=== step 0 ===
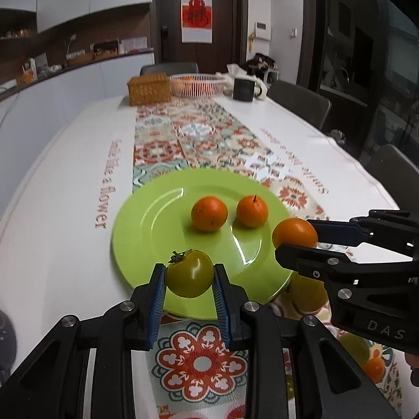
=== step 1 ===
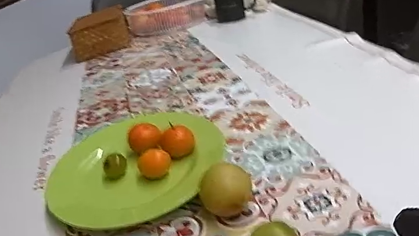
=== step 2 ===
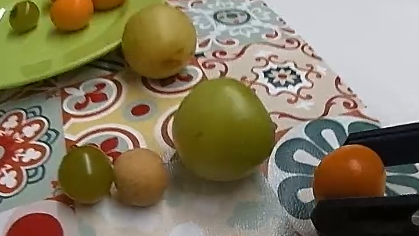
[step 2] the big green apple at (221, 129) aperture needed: 1.8 in.
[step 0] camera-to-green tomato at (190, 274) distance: 4.0 in.
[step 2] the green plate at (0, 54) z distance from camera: 9.8 in.
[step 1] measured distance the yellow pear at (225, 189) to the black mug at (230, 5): 30.0 in.
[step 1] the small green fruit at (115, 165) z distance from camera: 15.6 in.
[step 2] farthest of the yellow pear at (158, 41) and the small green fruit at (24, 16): The small green fruit.
